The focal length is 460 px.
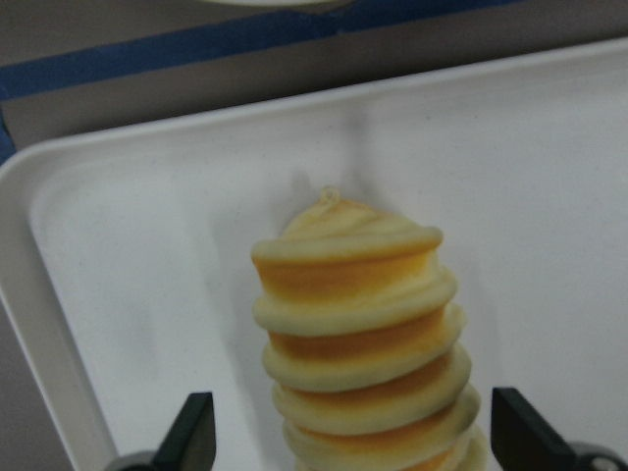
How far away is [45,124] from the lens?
149 mm

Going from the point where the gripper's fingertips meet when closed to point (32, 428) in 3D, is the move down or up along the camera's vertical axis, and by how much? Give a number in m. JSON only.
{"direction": "down", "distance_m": 0.021}

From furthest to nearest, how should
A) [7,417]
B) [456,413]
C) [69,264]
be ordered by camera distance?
[7,417], [69,264], [456,413]

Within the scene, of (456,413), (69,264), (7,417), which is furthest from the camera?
(7,417)

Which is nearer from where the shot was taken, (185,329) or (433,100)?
(433,100)

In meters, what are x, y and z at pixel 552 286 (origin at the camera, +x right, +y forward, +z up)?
(0.086, 0.165, -0.018)

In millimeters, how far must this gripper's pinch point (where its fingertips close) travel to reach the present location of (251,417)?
45

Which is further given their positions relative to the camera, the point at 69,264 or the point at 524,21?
the point at 69,264

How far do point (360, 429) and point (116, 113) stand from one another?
123 mm

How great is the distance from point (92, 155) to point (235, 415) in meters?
0.111

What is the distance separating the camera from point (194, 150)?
0.149 metres

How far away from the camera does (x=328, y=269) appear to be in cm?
12.2

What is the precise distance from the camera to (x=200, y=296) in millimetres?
166

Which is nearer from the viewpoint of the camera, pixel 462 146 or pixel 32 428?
pixel 462 146

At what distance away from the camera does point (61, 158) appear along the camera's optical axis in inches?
5.77

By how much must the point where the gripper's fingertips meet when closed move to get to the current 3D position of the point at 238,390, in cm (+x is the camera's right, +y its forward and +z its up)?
(-4.2, 1.7, -0.2)

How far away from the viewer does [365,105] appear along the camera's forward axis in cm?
14.4

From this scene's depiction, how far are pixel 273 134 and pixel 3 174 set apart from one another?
84mm

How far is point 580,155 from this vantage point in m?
0.151

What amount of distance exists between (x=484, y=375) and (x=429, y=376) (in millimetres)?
59

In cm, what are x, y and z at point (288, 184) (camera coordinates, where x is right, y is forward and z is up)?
(-0.9, 15.3, 1.8)

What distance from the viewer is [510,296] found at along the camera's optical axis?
16.6 cm

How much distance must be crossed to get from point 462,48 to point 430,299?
8.0 cm

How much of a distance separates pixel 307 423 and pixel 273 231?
0.063m

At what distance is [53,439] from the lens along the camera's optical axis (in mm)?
188

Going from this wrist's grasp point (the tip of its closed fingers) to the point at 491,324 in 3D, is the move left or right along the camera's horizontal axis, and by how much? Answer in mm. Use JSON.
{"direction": "right", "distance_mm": 53}

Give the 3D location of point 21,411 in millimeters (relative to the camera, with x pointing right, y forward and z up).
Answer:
(-119, 184, -71)
